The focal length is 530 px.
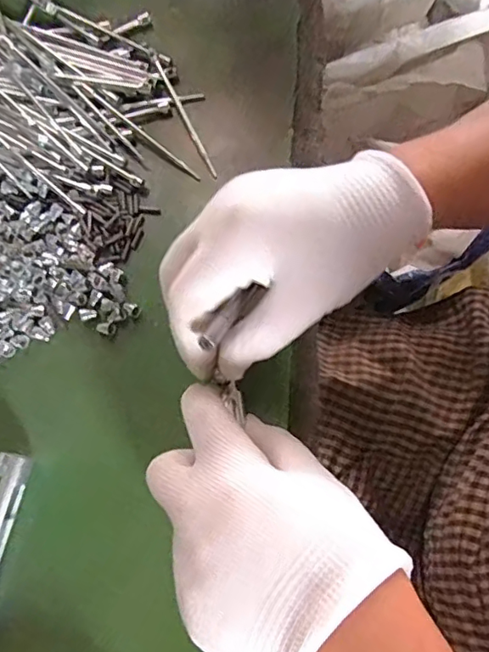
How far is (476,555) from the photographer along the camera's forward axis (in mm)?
319

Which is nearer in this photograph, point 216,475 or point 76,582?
point 216,475

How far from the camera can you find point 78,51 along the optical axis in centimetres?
34.4

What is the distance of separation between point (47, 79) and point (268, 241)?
0.200m

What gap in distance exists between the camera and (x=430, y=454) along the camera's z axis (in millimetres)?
389

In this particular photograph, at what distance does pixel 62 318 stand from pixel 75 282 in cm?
2.2

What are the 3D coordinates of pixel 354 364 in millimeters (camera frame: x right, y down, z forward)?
(86, 31, 412)

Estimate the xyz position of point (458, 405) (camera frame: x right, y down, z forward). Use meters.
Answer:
(0.160, 0.060, 0.391)

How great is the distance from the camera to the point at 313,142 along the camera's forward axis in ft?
1.100

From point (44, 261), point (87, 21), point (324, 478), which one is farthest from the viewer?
point (87, 21)

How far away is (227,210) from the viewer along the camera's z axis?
22.8cm

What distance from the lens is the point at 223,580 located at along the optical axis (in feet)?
0.638

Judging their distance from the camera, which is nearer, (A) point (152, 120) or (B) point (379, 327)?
(A) point (152, 120)

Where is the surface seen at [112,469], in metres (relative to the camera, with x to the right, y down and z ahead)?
(-0.071, 0.078, 0.282)

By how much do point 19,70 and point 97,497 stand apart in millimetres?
258

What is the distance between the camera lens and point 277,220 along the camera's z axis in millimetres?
227

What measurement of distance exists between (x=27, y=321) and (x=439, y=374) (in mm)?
293

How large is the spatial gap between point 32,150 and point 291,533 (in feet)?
0.872

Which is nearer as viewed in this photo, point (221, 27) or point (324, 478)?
point (324, 478)

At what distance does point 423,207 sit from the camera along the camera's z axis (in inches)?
9.31

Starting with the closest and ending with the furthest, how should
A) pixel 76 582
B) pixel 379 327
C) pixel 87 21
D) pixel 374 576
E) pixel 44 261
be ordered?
pixel 374 576 < pixel 76 582 < pixel 44 261 < pixel 87 21 < pixel 379 327

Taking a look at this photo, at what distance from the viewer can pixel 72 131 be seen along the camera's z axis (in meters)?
0.331

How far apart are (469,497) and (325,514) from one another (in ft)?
0.575
